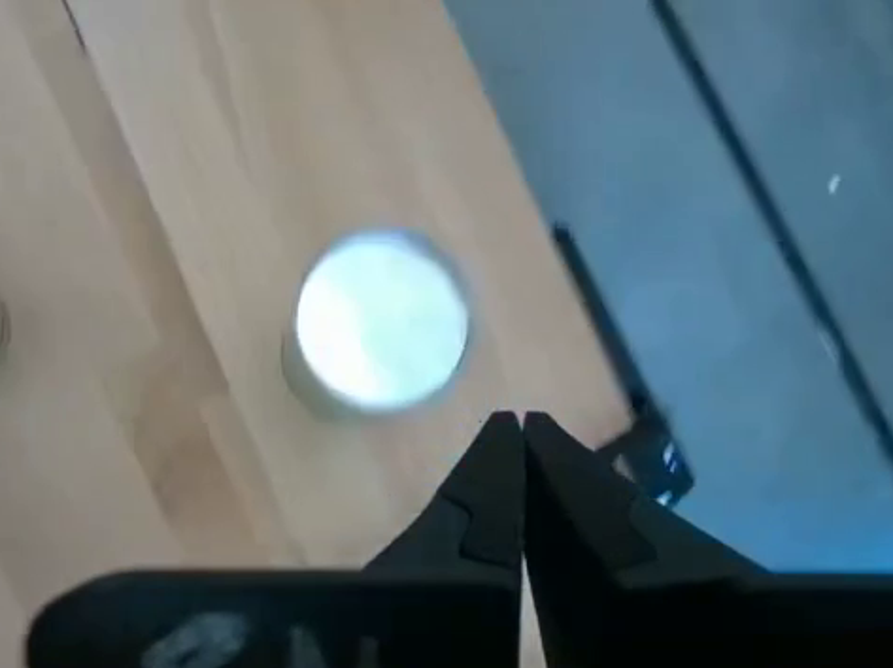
Prompt: Would you mind estimating how wide the can at <382, 319> is?
Options: 2.2 cm | 3.8 cm | 6.7 cm
Response: 6.7 cm

Prompt: Compute the depth of the can at <382, 319> in camera coordinates.
Options: 22.2 cm | 38.5 cm
Response: 22.2 cm

